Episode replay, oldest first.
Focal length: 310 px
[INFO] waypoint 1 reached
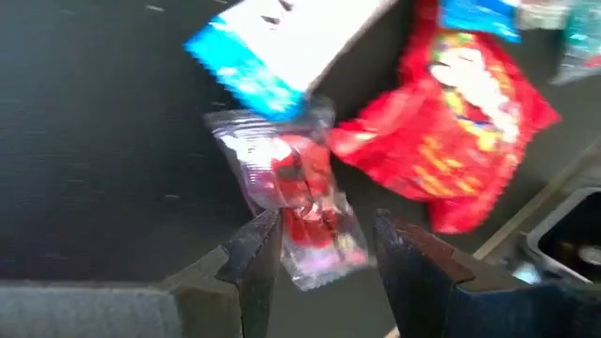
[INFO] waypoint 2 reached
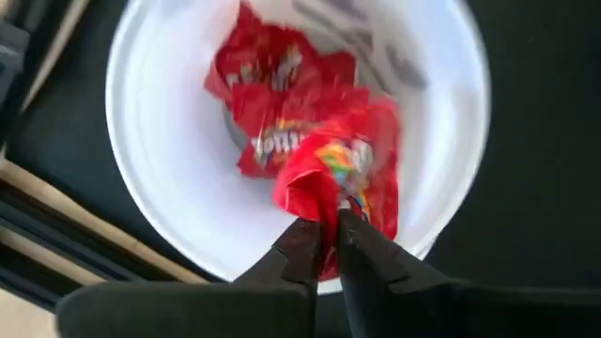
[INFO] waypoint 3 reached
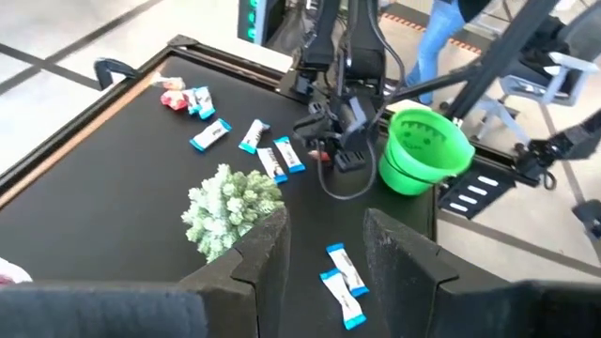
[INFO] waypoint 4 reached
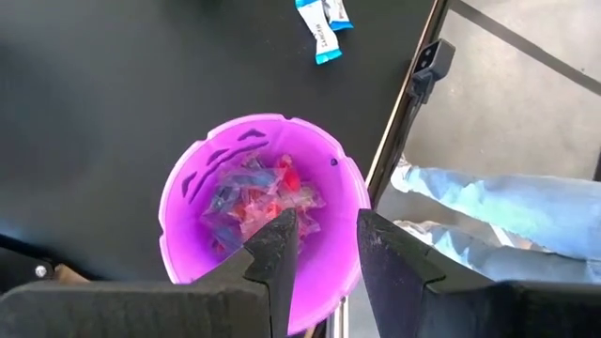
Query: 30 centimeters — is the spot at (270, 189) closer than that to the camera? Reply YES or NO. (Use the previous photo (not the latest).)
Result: NO
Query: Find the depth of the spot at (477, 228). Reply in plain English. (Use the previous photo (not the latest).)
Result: The spot at (477, 228) has a depth from the camera of 173.8 centimeters.
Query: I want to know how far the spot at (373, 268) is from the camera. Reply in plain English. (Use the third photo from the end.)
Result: The distance between the lens and the spot at (373, 268) is 6.6 centimeters.
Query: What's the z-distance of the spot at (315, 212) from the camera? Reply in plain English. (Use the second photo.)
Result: Measured from the camera, the spot at (315, 212) is 9.7 centimeters away.
